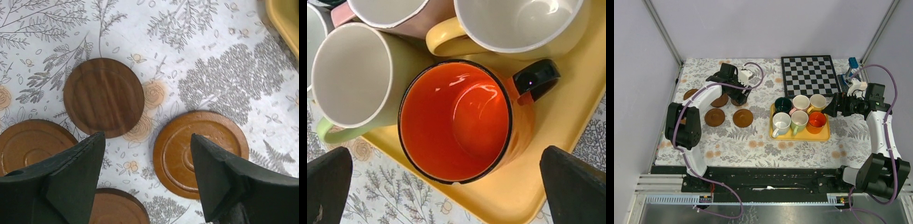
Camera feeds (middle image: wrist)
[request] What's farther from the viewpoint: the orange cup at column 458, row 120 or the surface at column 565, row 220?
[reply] orange cup at column 458, row 120
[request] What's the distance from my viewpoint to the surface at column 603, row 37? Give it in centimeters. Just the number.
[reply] 27.2
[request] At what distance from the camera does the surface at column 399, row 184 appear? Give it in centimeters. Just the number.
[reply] 35.6
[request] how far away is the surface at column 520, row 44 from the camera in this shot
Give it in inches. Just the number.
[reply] 11.2
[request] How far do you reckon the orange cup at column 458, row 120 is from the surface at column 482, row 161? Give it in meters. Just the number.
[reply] 0.046
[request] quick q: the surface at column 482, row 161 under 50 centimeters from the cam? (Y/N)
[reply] Y.
